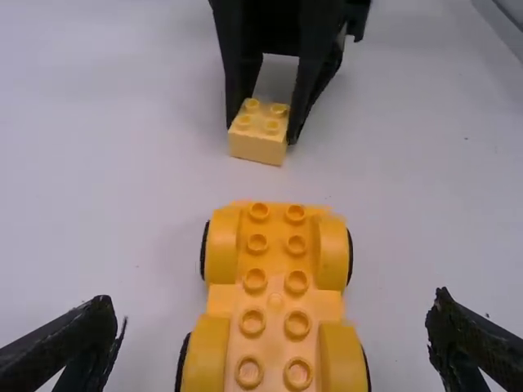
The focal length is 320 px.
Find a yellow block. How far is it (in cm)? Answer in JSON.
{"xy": [258, 128], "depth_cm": 18.2}
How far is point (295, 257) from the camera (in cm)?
13.0
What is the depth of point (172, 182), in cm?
18.0
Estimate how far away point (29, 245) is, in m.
0.15
